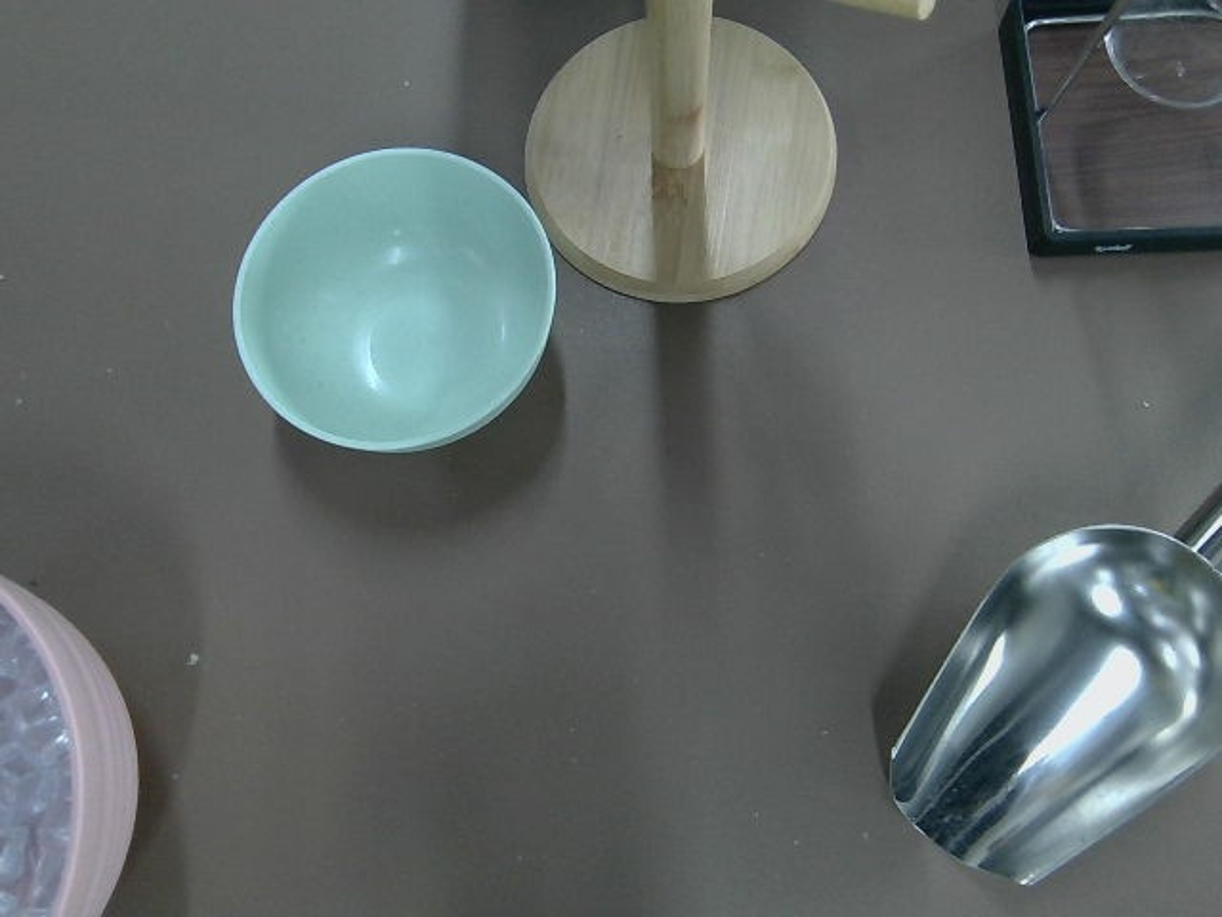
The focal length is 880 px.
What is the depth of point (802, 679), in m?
0.37
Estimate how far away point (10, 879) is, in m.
0.33
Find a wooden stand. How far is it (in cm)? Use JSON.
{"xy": [682, 153], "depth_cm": 41.0}
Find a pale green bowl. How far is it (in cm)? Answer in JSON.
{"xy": [394, 298], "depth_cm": 41.5}
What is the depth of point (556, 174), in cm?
42.6
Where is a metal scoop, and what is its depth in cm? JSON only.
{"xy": [1060, 736], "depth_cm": 34.4}
